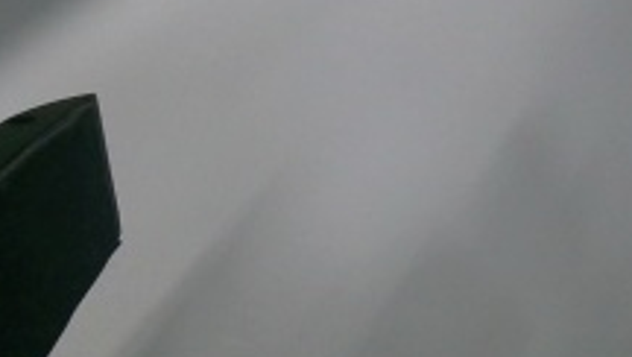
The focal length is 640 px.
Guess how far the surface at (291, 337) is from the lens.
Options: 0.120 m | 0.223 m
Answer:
0.120 m
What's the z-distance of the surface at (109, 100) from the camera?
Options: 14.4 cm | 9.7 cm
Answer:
14.4 cm
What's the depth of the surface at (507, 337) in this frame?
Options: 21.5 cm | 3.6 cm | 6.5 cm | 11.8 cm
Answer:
11.8 cm
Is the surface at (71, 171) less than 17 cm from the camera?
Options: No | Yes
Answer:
Yes
